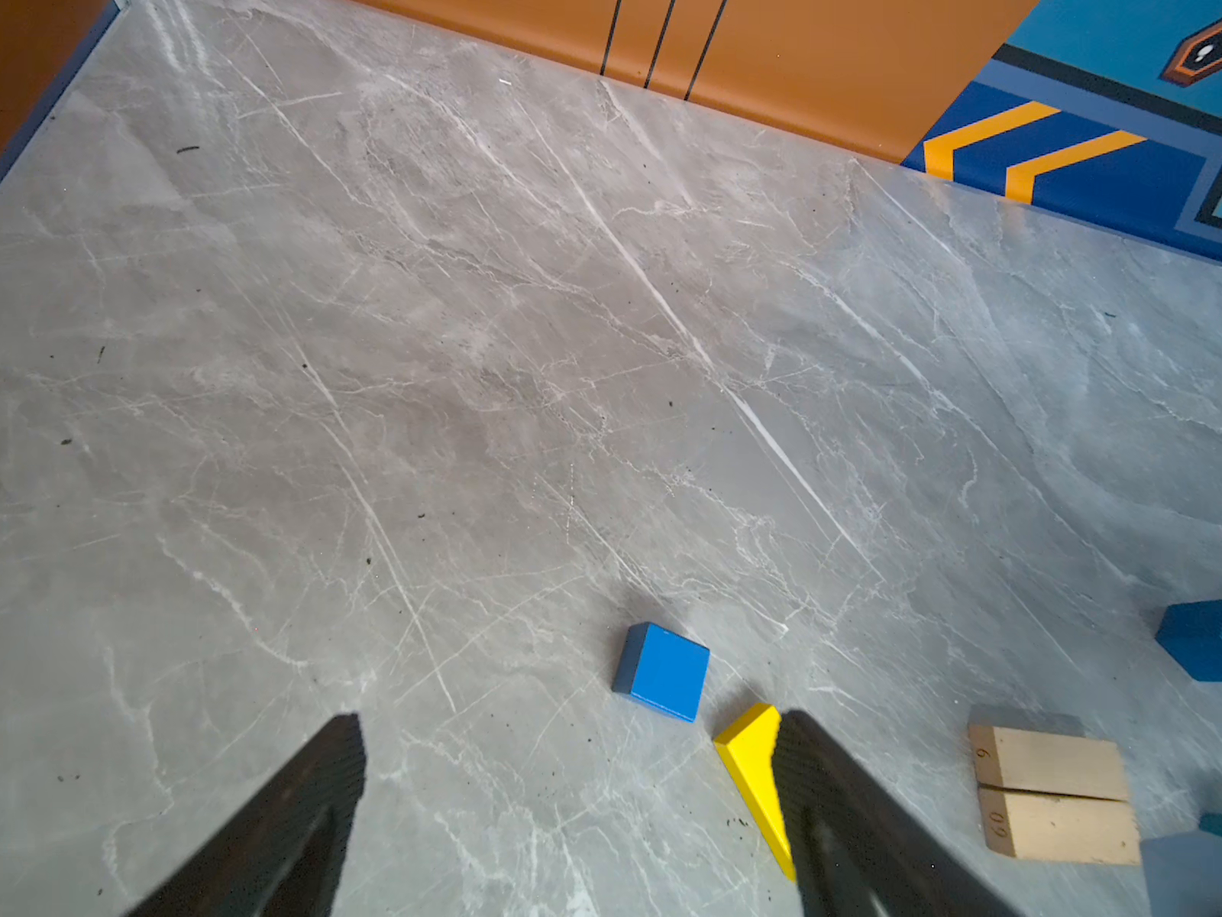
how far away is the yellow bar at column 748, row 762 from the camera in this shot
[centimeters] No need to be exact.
The distance from the camera to the yellow bar at column 748, row 762 is 23 cm.
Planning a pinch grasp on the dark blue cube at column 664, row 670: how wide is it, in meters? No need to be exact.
The dark blue cube at column 664, row 670 is roughly 0.04 m across.
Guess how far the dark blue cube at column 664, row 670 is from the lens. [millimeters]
The dark blue cube at column 664, row 670 lies at roughly 219 mm from the camera.
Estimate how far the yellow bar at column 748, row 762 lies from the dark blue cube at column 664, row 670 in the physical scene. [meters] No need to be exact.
A straight line from the dark blue cube at column 664, row 670 to the yellow bar at column 748, row 762 would be 0.06 m long.
